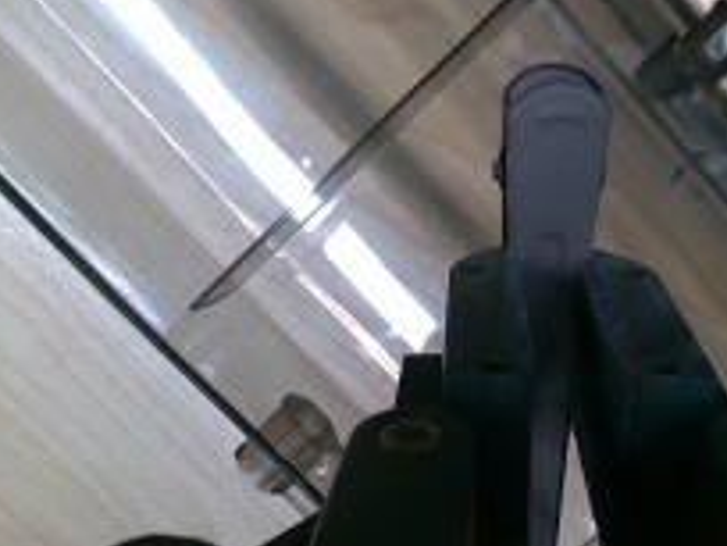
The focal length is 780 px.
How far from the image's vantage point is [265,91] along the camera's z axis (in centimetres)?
18.8

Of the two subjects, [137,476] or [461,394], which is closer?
[461,394]

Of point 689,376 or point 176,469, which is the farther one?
point 176,469

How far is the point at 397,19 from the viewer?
0.594 ft

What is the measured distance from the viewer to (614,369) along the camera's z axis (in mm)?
78

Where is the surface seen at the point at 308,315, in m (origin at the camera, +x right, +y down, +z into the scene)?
(-0.013, 0.011, 0.194)

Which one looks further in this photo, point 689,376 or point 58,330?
point 58,330

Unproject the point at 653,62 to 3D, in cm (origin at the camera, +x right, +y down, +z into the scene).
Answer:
(6.8, -4.9, 17.3)

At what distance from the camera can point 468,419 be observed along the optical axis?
77 millimetres

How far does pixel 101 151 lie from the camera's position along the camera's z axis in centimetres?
19.6

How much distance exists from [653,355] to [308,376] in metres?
0.13

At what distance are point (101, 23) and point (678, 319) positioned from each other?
0.518ft

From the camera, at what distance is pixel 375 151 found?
18.6cm

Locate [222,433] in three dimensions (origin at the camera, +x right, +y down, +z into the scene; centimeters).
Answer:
(-3.4, 4.0, 20.1)

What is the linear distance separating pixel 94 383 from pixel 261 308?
47 mm

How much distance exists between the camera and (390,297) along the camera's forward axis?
0.624 feet

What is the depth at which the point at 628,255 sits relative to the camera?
180mm

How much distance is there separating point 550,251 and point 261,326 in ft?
0.37

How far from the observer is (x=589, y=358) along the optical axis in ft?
0.29

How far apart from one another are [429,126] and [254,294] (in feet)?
0.19

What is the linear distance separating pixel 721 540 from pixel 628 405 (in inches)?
0.59
